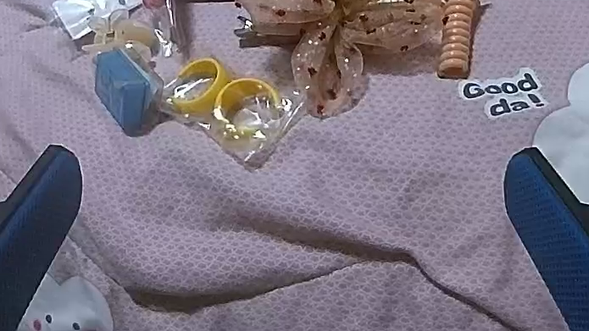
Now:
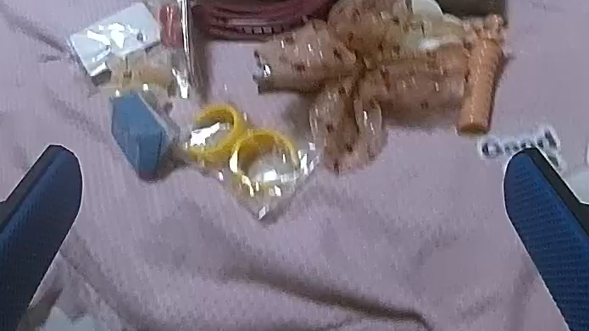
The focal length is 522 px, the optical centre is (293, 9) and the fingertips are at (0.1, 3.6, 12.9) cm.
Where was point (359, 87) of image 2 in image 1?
[338, 34]
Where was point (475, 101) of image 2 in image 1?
[454, 45]
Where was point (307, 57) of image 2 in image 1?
[286, 4]
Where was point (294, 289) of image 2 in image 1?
[283, 234]
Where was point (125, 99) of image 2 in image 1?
[109, 55]
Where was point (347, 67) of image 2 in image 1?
[327, 12]
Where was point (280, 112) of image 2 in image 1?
[261, 63]
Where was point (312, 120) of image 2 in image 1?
[294, 67]
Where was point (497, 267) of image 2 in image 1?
[486, 204]
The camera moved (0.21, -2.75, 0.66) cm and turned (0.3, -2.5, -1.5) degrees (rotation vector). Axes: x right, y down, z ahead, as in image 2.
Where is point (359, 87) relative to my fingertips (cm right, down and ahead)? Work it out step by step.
Match in image 1: (338, 34)
Lens distortion: small
Corrected for the turn = (338, 34) rotated by (-0.3, 2.5, 1.5) degrees = (360, 38)
Shift in y = 38 − 87 = -49 px
Pixels from centre = 38 − 9 = 29 px
Depth = (focal length × move down − pixels from centre × move ahead) / shift = (522 × (-2.75) − 29 × 0.66) / (-49) = (-1435.5 − 19.14) / (-49) = -1454.64 / (-49) = 29.7 cm
Right of the camera = (x − centre x) × depth / focal length = (359 − 293) × 29.7 / 522 = 3.8 cm
Down from the camera = (y − centre y) × depth / focal length = (87 − 9) × 29.7 / 522 = 4.4 cm
Offset = (right, down, depth) − fingertips = (3.8, 4.4, 29.7) − (0.1, 3.6, 12.9) = (3.7, 0.8, 16.8) cm
Between the fingers? no
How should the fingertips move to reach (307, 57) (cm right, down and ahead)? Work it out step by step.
Match in image 1: (286, 4)
Lens distortion: small
Corrected for the turn = (286, 4) rotated by (-0.3, 2.5, 1.5) degrees = (309, 7)
Shift in y = 7 − 57 = -50 px
Pixels from centre = 7 − 9 = -2 px
Depth = (focal length × move down − pixels from centre × move ahead) / shift = (522 × (-2.75) − (-2) × 0.66) / (-50) = (-1435.5 − (-1.32)) / (-50) = -1434.18 / (-50) = 28.7 cm
Right of the camera = (x − centre x) × depth / focal length = (307 − 293) × 28.7 / 522 = 0.8 cm
Down from the camera = (y − centre y) × depth / focal length = (57 − 9) × 28.7 / 522 = 2.6 cm
Offset = (right, down, depth) − fingertips = (0.8, 2.6, 28.7) − (0.1, 3.6, 12.9) = (0.7, -1.0, 15.8) cm
Between the fingers? no
